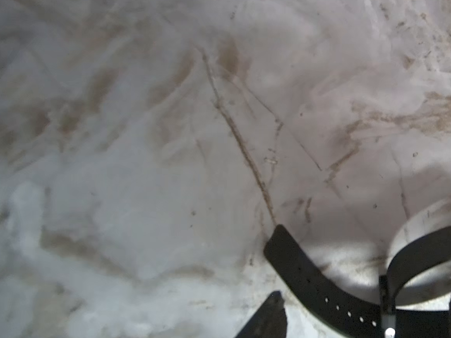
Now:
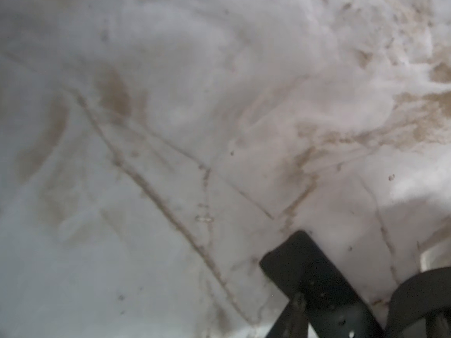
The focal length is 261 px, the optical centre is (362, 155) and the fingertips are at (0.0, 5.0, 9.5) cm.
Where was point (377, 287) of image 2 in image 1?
[391, 244]
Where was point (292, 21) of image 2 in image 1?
[362, 27]
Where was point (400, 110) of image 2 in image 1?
[428, 104]
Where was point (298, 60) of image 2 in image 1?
[361, 55]
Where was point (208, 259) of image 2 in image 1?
[266, 194]
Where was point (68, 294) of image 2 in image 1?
[155, 203]
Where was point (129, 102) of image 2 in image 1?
[237, 64]
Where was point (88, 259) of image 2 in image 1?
[177, 177]
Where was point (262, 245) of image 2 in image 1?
[309, 190]
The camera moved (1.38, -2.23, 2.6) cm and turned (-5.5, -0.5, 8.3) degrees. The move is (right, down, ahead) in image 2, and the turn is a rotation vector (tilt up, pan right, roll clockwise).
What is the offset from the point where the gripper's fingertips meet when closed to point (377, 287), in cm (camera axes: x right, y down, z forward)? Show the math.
Match in image 1: (391, 244)
Lens distortion: small
Without the rotation = (391, 244) rotated by (5.5, 0.5, -8.3) degrees = (403, 212)
Disparity in y = 212 - 287 = -75 px
Pixels from centre = 212 - 155 = 57 px
Depth = (focal length · move down - pixels from centre · move ahead) / disparity = (261 · (-2.23) - 57 · 2.6) / (-75) = (-582.03 - 148.2) / (-75) = -730.23 / (-75) = 9.7 cm
Right of the camera ≈ 0.6 cm
Down from the camera ≈ 4.6 cm
From the fingertips = (right, down, depth) - fingertips = (0.6, 4.6, 9.7) - (0.0, 5.0, 9.5) = (0.6, -0.4, 0.2) cm
Between the fingers? yes
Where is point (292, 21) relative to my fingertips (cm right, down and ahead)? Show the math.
Match in image 1: (362, 27)
Lens distortion: small
Without the rotation = (362, 27) rotated by (5.5, 0.5, -8.3) degrees = (343, -4)
Disparity in x = 343 - 292 = 51 px
Pixels from centre = 343 - 362 = -19 px
Depth = (focal length · move right - pixels from centre · move ahead) / disparity = (261 · 1.38 - (-19) · 2.6) / 51 = (360.18 - (-49.4)) / 51 = 409.58 / 51 = 8.0 cm
Right of the camera ≈ -2.1 cm
Down from the camera ≈ -3.9 cm
From the fingertips = (right, down, depth) - fingertips = (-2.1, -3.9, 8.0) - (0.0, 5.0, 9.5) = (-2.1, -8.9, -1.5) cm
Between the fingers? no
